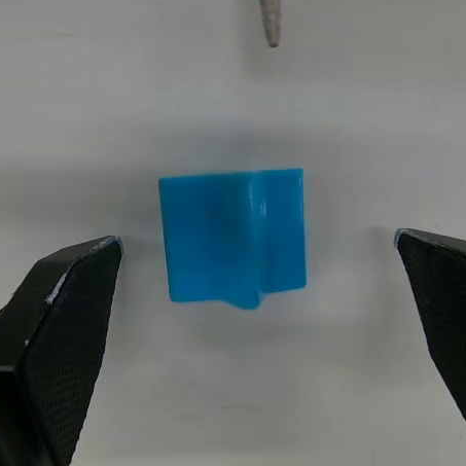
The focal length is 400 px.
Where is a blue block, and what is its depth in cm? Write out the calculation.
Location: (234, 224)
Endpoints: (165, 245), (303, 237)
Size in the image = √((303 - 165)² + (245 - 237)²) = 138 px
Physical size ≈ 3.3 cm
Depth = focal length · physical size / size in the image = 400 · 3.3 / 138 = 9.6 cm
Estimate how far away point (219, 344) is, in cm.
11.1
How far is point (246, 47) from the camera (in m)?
0.104
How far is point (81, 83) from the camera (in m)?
0.101
